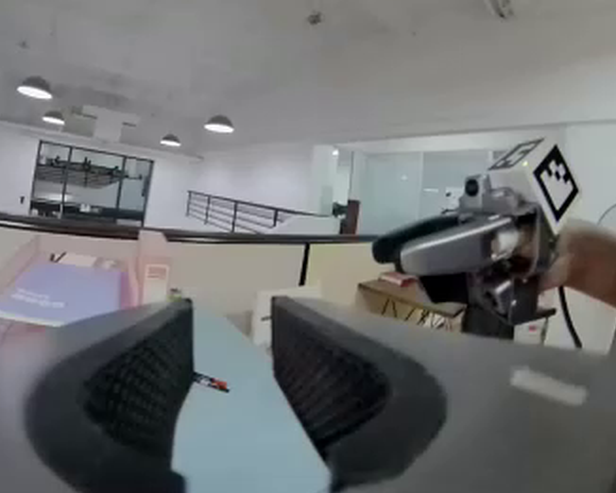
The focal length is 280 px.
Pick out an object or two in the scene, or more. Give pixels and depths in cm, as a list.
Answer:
- notebook (59, 293): 36.2 cm

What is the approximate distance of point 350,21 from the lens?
10.064 feet

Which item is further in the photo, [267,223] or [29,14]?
[267,223]

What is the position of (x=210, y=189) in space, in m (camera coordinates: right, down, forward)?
(-2.300, -1.301, 6.411)

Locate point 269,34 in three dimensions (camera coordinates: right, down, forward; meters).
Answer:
(-0.418, -2.995, 3.293)

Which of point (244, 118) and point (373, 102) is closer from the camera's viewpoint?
point (373, 102)

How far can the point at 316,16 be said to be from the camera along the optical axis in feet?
6.957

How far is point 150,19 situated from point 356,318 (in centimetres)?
449.9

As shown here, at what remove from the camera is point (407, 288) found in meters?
1.950

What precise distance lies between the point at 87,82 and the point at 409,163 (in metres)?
6.742

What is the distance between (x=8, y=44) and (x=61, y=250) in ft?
17.212

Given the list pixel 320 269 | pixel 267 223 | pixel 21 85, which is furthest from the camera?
pixel 267 223

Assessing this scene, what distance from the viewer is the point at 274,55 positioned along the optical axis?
150.37 inches

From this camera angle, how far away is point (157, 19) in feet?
8.672

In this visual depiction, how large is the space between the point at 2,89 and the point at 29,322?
23.098ft

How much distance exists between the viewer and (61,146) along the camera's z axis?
16.753 ft

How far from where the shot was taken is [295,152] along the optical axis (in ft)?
17.774

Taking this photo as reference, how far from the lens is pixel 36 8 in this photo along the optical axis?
1710 mm
